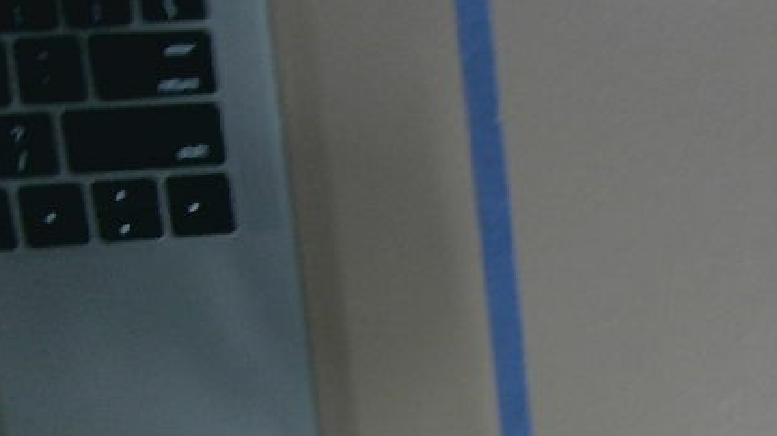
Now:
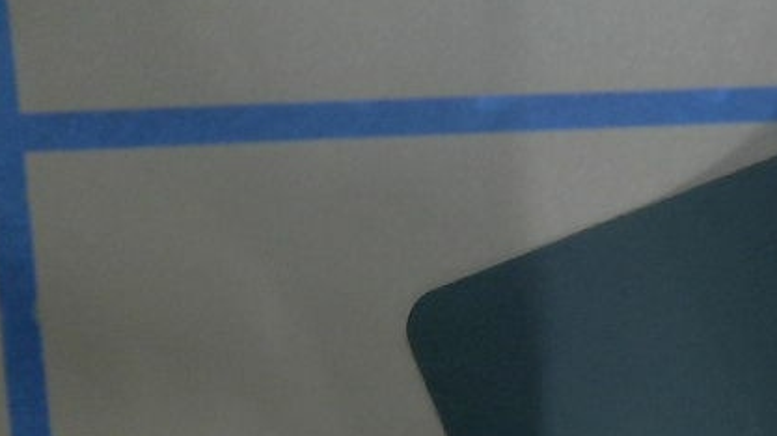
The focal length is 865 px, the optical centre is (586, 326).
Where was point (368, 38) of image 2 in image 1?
out of view
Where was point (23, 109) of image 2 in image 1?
out of view
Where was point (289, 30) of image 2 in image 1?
out of view
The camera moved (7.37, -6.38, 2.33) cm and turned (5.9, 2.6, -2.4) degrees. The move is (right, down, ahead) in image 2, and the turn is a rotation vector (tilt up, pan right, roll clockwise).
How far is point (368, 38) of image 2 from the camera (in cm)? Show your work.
Match in image 1: out of view, so can't triangulate
Depth ≈ 23.2 cm
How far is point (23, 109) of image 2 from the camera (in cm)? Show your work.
Match in image 1: out of view, so can't triangulate
Depth ≈ 22.2 cm
